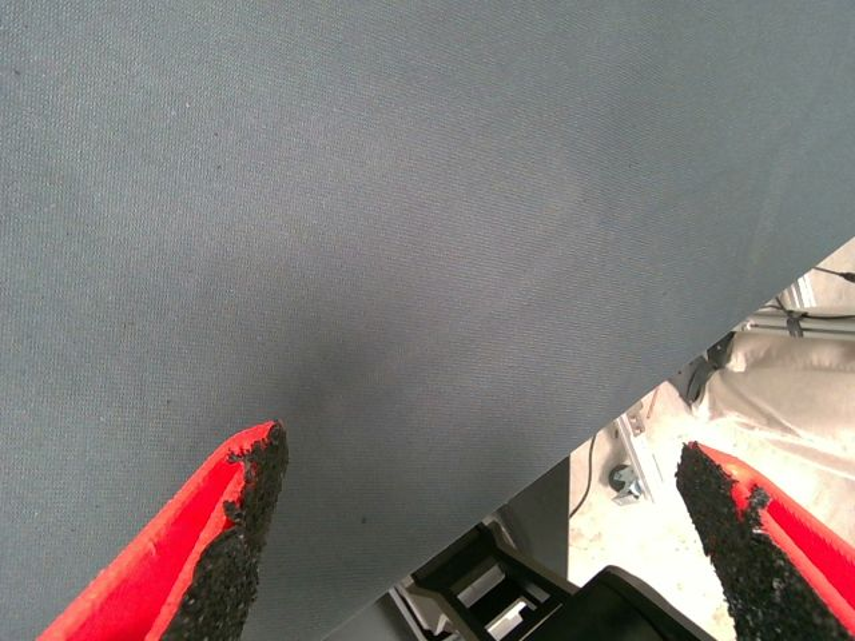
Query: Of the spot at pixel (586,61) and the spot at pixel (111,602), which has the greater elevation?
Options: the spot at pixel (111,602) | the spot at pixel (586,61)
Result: the spot at pixel (111,602)
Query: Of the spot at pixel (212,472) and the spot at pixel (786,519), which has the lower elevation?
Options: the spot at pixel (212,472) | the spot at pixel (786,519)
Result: the spot at pixel (212,472)
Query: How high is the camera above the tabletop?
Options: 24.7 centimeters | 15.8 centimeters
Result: 15.8 centimeters
